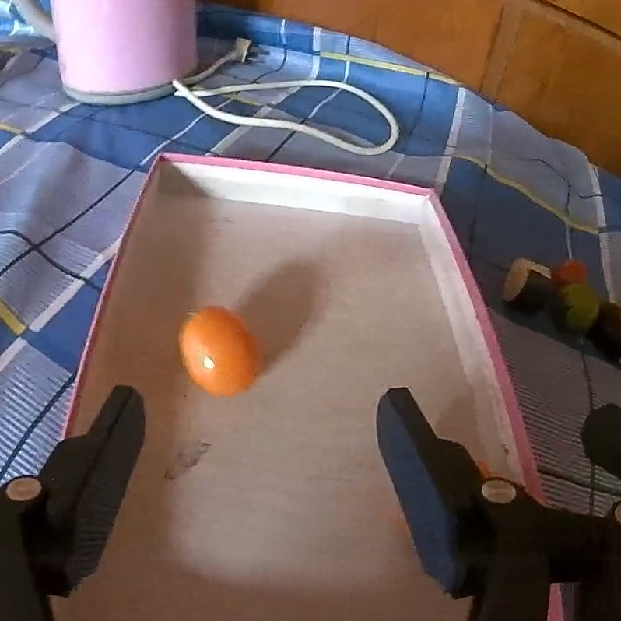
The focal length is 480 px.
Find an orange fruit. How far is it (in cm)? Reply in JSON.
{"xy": [217, 345], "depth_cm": 19.2}
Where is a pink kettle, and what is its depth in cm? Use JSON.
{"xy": [117, 22], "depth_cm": 37.3}
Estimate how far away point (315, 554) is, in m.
0.161
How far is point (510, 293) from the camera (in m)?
0.282
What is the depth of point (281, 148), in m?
0.384
